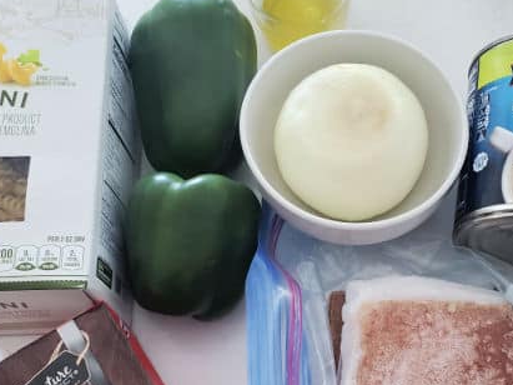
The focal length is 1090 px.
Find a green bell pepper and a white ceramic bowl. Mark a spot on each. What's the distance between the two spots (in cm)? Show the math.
Green bell pepper: pixel (191, 81), depth ≈ 62.6 cm
White ceramic bowl: pixel (355, 53), depth ≈ 62.2 cm
Gap across the image ≈ 9.6 cm
Depth gap = 62.6 - 62.2 = 0.4 cm
Distance = sqrt(gap across the image^2 + depth gap^2) = sqrt(9.6^2 + 0.4^2) = 9.6 cm
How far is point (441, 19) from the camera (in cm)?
70.3
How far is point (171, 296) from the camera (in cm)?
60.0
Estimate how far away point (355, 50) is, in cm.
62.1
